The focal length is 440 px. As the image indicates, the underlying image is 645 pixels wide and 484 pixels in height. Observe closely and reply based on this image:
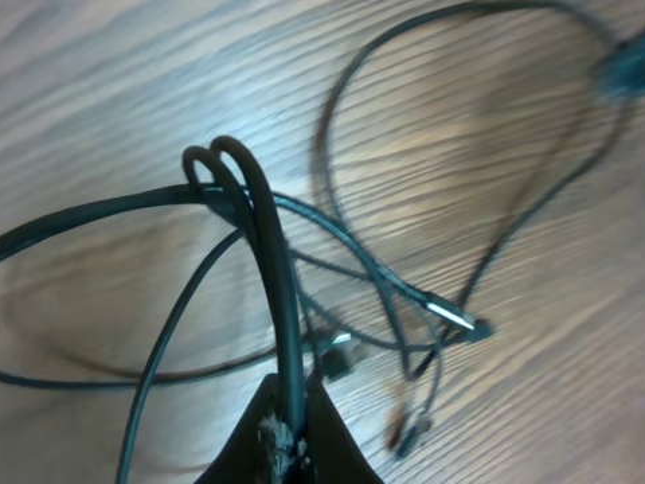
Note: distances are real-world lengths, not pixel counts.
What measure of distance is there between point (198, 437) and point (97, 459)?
55mm

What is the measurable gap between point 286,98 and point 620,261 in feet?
0.923

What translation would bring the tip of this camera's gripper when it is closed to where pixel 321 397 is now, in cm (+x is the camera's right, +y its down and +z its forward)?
(0.6, -0.6, -1.5)

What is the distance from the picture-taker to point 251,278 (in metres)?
0.254

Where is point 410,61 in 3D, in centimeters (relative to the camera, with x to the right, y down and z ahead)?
(5.5, -11.3, 27.6)

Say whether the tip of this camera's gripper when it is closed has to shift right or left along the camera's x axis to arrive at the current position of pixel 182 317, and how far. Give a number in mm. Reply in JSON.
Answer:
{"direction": "left", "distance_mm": 73}

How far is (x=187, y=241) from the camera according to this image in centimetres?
24.1

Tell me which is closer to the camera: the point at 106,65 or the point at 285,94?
the point at 106,65

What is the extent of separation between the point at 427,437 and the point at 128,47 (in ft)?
0.996

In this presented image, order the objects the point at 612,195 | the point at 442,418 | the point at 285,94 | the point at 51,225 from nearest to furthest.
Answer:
the point at 51,225
the point at 285,94
the point at 442,418
the point at 612,195

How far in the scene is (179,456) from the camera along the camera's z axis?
249 millimetres

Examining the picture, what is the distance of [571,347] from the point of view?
33.5cm

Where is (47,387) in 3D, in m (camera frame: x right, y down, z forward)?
(-0.147, 0.078, 0.223)

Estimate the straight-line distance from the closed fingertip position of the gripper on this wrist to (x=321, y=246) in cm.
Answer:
17.4

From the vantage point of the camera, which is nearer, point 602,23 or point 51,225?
point 51,225

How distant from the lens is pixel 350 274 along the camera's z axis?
27.4cm

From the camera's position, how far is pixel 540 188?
0.315 meters

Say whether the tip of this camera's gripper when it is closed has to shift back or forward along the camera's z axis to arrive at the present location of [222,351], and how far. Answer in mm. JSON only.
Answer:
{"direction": "forward", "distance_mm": 157}

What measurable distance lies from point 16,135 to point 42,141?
0.039ft

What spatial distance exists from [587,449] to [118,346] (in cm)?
35.4

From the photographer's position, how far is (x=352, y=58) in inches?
10.37

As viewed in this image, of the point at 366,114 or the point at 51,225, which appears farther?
the point at 366,114

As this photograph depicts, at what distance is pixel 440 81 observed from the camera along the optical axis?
0.283 metres

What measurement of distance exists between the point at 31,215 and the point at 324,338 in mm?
177

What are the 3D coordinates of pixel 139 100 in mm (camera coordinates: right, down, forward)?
(-98, -76, 227)

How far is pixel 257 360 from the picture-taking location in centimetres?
25.9

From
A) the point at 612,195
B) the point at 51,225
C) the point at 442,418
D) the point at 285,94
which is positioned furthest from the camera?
the point at 612,195
